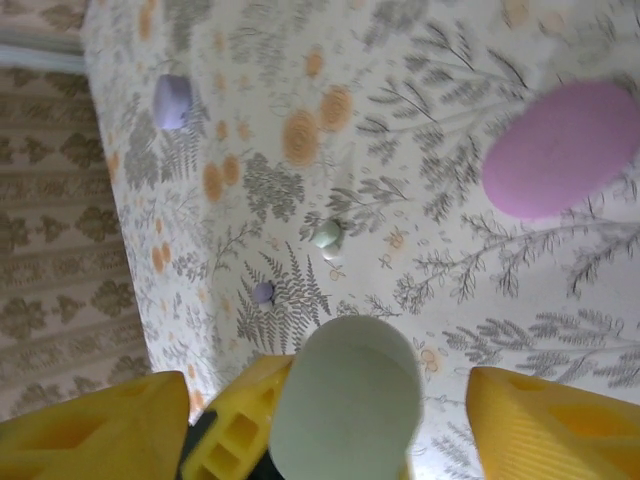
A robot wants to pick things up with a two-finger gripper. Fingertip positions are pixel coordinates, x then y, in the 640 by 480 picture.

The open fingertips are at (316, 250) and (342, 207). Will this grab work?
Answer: Yes

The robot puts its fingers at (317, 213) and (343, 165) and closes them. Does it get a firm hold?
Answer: No

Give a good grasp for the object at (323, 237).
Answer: [[318, 217], [346, 251]]

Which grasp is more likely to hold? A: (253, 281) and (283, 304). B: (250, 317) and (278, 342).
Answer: A

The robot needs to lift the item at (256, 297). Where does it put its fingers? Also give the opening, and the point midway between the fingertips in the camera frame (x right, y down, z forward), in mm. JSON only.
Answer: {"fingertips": [[250, 282], [286, 309]], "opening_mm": 57, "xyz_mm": [-50, 50, 352]}

